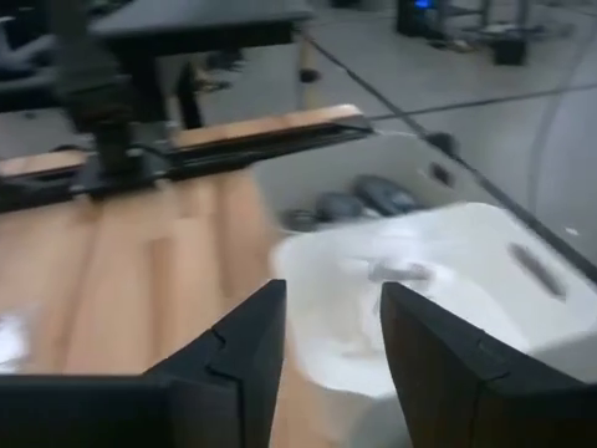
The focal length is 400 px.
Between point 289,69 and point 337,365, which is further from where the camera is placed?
point 289,69

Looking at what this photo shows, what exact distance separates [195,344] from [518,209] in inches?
84.97

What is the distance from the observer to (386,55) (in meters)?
4.322

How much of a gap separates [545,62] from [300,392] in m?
4.429

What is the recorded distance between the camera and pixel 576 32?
438.8 cm

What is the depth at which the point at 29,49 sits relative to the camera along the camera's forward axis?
975 millimetres

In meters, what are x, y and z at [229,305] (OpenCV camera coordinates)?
(-0.064, 0.076, 0.377)

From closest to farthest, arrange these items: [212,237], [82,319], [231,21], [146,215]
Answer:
1. [82,319]
2. [212,237]
3. [146,215]
4. [231,21]

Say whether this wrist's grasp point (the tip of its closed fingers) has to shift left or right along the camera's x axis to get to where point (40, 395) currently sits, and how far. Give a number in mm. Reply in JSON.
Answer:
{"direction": "left", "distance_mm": 34}

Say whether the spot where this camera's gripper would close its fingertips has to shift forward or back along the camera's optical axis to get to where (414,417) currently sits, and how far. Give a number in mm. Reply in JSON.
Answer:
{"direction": "back", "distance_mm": 26}

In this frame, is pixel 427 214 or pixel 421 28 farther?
pixel 421 28

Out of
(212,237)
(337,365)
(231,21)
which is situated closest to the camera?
(337,365)

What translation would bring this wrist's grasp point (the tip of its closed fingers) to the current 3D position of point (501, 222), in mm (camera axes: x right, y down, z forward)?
(154, -21, 217)

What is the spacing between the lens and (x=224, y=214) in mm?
501

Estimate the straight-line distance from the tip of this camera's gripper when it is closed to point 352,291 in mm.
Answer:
199

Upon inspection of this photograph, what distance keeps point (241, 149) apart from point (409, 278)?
39.0 centimetres

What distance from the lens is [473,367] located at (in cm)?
6.2

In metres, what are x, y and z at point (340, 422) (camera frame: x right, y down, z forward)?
(0.026, 0.122, 0.245)

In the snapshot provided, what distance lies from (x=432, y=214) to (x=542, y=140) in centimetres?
265.3

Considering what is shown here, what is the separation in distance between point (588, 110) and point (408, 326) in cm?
349.2

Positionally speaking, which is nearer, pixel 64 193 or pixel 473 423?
pixel 473 423

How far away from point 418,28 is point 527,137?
2933 millimetres

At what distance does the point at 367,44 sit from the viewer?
4.715 metres

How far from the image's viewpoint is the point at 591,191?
78.88 inches

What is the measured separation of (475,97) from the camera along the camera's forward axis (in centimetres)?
315.4

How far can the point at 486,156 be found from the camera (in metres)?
2.388

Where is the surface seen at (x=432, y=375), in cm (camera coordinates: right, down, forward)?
(2.5, 2.8, 7.5)
